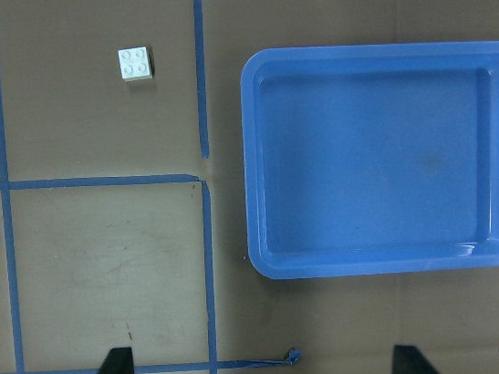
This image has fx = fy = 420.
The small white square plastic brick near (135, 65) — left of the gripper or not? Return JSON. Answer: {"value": true}
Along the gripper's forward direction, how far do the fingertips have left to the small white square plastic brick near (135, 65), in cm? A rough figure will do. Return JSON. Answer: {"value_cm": 35}
